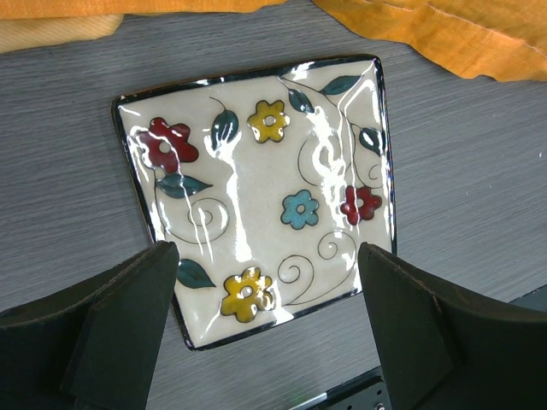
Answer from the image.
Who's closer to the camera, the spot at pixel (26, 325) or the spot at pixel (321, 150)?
spot at pixel (26, 325)
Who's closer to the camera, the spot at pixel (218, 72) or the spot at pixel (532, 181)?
spot at pixel (218, 72)
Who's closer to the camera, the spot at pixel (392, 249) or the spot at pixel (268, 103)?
spot at pixel (268, 103)
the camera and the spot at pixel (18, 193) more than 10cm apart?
yes
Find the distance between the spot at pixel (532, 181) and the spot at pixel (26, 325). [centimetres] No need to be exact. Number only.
49
